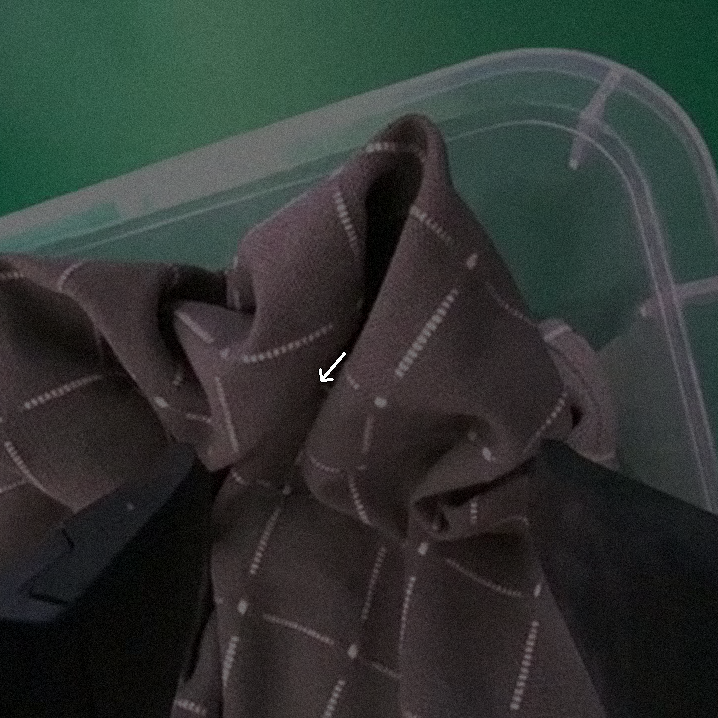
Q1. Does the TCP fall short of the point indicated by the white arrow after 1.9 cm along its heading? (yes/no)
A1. Yes

